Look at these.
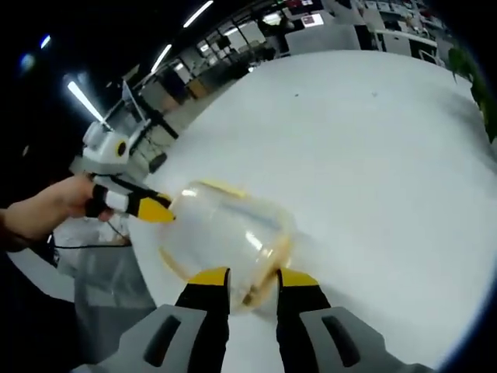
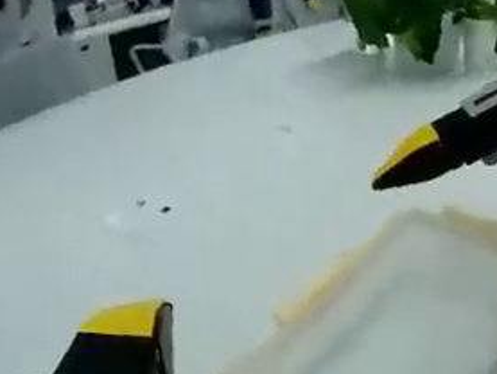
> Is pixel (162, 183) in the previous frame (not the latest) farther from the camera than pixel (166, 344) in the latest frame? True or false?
True.
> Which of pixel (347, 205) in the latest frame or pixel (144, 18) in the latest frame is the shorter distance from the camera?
Pixel (347, 205) in the latest frame.
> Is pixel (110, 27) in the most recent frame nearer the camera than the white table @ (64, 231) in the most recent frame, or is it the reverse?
The white table @ (64, 231) in the most recent frame.
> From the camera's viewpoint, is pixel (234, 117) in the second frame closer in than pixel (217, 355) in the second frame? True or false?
False.
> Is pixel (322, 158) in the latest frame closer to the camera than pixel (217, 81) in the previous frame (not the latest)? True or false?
True.
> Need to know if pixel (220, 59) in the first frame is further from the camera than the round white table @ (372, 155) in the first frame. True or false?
True.
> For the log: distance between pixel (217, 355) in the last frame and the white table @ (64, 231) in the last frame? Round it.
Around 25 cm.
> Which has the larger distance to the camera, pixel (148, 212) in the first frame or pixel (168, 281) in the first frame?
Pixel (168, 281) in the first frame.
